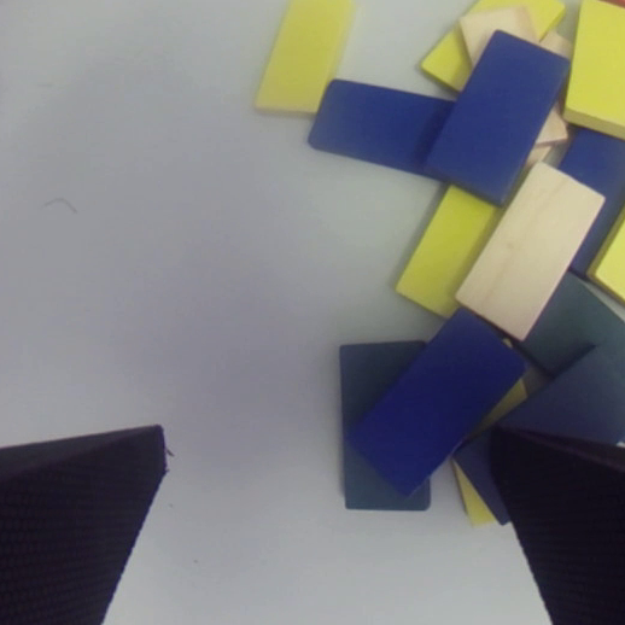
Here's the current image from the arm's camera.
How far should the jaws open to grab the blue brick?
2.1 cm
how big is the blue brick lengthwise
4.3 cm
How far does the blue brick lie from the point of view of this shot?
12.4 cm
